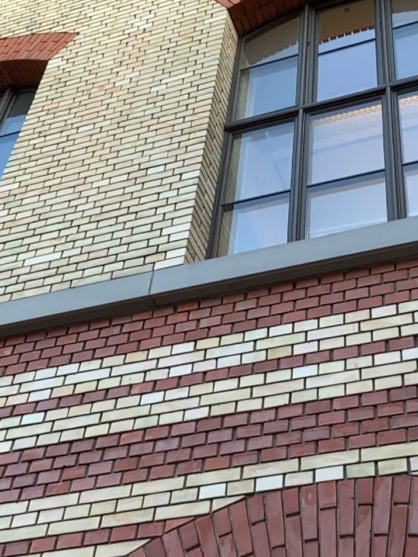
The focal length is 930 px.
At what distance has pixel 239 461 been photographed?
13.3 ft

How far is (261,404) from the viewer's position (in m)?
4.25

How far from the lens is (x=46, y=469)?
4466mm

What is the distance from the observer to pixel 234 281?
15.9ft

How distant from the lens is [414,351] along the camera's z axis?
4122 millimetres

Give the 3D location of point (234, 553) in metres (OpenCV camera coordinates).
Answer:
(0.10, 1.09, 3.77)

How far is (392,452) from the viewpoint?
12.5 ft

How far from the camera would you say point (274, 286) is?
4.74 m

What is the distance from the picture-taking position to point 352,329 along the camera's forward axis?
434cm

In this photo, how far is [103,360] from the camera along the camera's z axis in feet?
15.9
